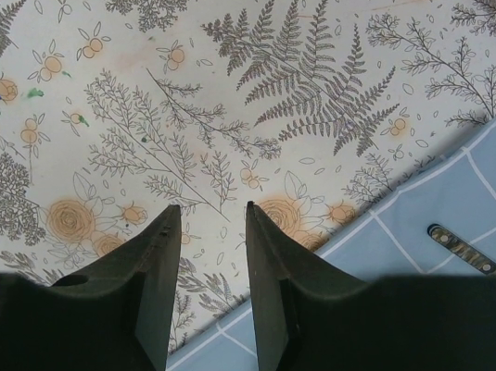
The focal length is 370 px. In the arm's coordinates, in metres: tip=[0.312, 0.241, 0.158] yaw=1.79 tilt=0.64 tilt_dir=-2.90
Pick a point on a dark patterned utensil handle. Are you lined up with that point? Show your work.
Dark patterned utensil handle: at (439, 233)
Spot straight below the gripper: (219, 148)
Error right in the image ≈ 0.180 m
Error up in the image ≈ -0.067 m
Image right, in the arm's axes = (cos(yaw), sin(yaw)) = (cos(1.79), sin(1.79)) = (-0.217, 0.976)
Image up, in the arm's axes = (-sin(yaw), cos(yaw)) = (-0.976, -0.217)
Move = error right × image right + error up × image up = 0.180 × (-0.217, 0.976) + (-0.067) × (-0.976, -0.217) = (0.026, 0.190) m
Target = tip + move = (0.312, 0.241) + (0.026, 0.190) = (0.338, 0.431) m
Distance to move = √(0.026² + 0.190²) = 0.192 m
Lined up (within 0.02 m)? 0.192 ≥ 0.02, so no
